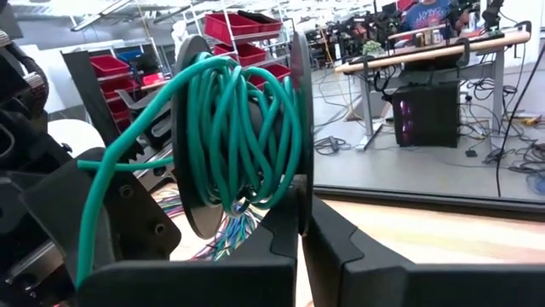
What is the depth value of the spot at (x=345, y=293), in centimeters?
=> about 6 centimeters
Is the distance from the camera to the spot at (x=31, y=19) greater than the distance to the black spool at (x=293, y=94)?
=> yep
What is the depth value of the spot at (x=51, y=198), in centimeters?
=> about 9 centimeters
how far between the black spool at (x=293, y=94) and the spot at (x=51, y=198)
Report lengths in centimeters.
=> about 9 centimeters
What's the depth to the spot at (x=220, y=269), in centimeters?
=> about 3 centimeters
